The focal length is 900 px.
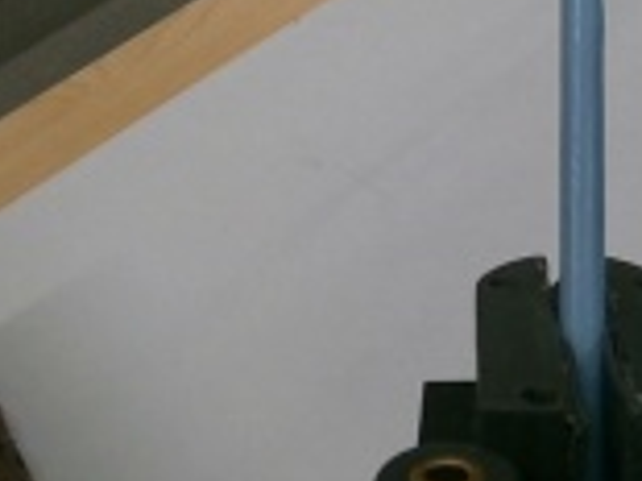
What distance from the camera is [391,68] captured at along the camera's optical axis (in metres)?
0.443

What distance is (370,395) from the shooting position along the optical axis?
337 mm

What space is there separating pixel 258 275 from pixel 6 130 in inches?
8.65

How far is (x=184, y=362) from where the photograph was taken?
1.229 feet

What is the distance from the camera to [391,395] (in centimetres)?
33.4

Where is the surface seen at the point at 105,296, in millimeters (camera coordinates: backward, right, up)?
(-411, -91, -25)

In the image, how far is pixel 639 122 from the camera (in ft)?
1.226

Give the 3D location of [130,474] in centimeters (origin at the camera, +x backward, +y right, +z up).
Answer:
(-35.1, -7.0, -8.8)

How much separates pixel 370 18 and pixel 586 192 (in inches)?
15.27

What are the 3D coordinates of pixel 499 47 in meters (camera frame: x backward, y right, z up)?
(-0.429, 0.087, 0.093)

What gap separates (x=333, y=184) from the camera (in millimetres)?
409

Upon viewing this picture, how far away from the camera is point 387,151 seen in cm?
41.1

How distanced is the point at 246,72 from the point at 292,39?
0.030m

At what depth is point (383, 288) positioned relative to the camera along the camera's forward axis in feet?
1.199

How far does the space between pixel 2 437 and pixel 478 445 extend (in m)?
0.318

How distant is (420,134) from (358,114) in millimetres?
36

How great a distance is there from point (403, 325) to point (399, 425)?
4.3 centimetres

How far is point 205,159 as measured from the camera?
1.460 feet
